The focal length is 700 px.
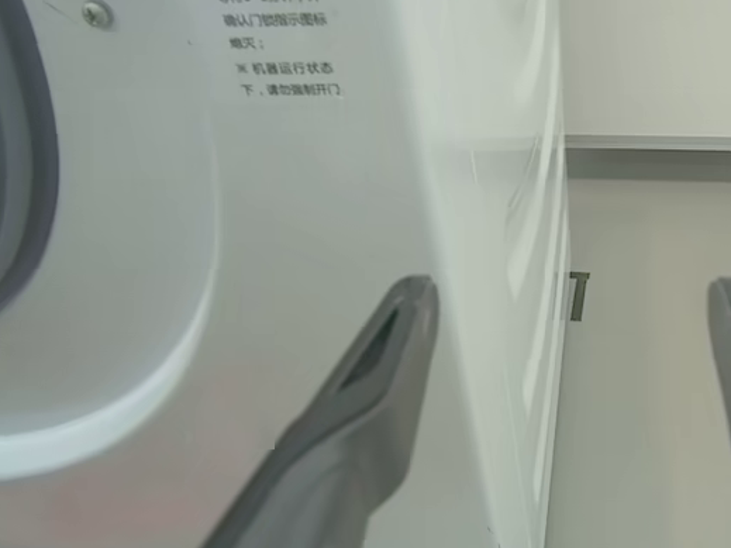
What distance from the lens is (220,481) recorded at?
12.52 inches

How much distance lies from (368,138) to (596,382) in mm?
461

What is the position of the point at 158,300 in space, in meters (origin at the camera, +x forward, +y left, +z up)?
(0.277, 0.072, -0.009)

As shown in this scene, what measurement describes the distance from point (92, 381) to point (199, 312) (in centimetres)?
8.9

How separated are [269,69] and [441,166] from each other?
0.052 meters

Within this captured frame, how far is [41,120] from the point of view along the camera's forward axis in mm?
240

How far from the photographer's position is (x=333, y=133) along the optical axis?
0.192 meters

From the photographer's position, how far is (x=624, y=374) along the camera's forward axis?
1.921 feet

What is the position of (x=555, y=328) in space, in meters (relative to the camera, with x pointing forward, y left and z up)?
(0.541, -0.149, -0.045)

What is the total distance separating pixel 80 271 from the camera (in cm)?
28.0

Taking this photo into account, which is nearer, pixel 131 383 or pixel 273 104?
pixel 273 104

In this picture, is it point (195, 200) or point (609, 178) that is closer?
point (195, 200)

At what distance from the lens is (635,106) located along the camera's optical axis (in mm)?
746

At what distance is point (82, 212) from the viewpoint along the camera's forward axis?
0.260 metres

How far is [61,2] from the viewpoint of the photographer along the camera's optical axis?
0.685ft

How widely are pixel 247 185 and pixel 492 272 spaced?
4.26 inches

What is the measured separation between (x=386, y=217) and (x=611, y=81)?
0.625 m

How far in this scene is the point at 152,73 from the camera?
0.214m

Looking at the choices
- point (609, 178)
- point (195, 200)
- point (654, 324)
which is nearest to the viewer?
point (195, 200)

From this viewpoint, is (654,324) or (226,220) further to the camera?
(654,324)

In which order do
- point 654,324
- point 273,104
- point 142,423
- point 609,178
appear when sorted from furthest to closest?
1. point 609,178
2. point 654,324
3. point 142,423
4. point 273,104

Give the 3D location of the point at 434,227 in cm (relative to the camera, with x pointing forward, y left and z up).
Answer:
(20.6, -2.0, 1.4)

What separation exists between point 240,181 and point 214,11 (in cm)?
4.9
